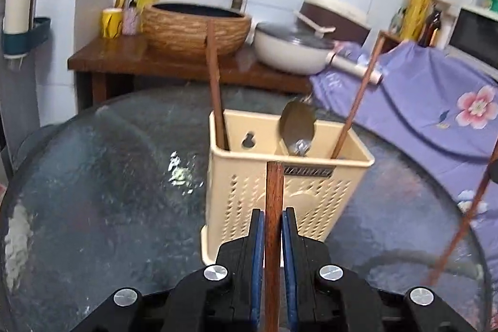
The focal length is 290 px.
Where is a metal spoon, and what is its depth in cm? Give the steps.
Location: (297, 126)
Edges: (278, 123), (314, 128)
Span in pixels = √((314 - 278)² + (128 - 123)²) = 36 px
True span ≈ 3.7 cm
Distance from the camera = focal length × true span / span in pixels = 290 × 3.7 / 36 = 29.8 cm
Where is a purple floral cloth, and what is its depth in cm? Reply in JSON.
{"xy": [456, 116], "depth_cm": 84.3}
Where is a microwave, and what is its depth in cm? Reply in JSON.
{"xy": [494, 45], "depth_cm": 81.1}
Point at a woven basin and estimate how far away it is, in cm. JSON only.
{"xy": [196, 30], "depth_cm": 79.5}
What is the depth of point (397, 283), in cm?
32.2
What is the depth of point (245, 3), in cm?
117.2
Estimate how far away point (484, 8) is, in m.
0.835
